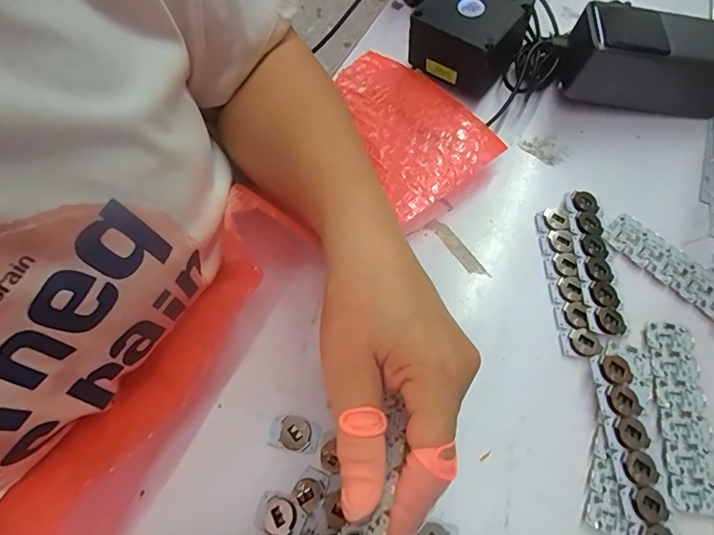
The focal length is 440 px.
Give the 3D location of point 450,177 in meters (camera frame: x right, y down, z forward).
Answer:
(0.066, -0.064, 0.308)

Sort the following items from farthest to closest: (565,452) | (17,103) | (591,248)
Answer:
(591,248), (565,452), (17,103)

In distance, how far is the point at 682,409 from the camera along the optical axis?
0.836 ft

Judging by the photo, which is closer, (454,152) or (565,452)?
(565,452)

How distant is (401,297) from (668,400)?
0.611 feet

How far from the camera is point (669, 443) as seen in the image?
0.807 feet

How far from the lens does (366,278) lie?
8.11 inches

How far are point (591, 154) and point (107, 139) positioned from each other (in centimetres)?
32.7

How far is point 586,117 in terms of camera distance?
0.352 m

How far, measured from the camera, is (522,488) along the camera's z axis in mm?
248

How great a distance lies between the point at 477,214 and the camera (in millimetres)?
326

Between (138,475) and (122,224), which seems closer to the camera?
(122,224)

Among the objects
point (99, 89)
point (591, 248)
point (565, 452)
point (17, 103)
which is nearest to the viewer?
point (17, 103)

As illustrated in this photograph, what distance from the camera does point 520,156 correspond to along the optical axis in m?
0.346

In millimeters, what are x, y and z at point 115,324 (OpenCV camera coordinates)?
(-112, 27, 209)

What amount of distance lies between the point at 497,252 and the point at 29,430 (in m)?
0.282

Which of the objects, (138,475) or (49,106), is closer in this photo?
(49,106)

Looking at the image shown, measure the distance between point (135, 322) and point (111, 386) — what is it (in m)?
0.040

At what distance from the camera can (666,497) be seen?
0.235m

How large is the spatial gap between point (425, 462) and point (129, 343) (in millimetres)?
153

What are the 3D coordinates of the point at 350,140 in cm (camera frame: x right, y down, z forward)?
(-0.3, -8.0, 27.6)

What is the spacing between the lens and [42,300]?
183 millimetres

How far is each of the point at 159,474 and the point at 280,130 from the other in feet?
0.722
